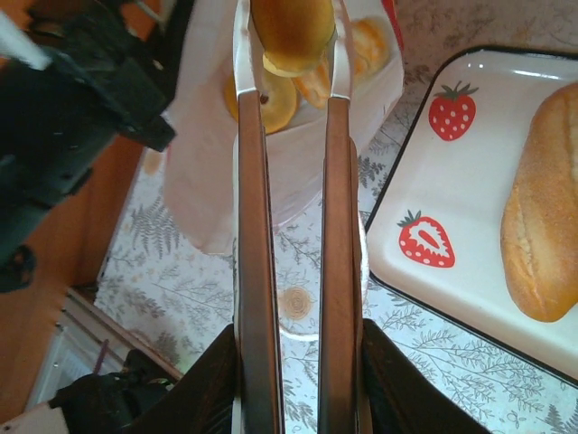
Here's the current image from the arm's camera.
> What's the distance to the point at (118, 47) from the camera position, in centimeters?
about 15.3 centimeters
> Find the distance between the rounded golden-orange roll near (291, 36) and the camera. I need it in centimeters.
about 13.1 centimeters
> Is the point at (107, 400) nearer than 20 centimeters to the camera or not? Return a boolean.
false
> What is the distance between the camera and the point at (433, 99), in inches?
about 14.9 inches
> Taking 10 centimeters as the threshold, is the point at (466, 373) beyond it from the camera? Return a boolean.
true
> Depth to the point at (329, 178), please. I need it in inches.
about 3.8 inches
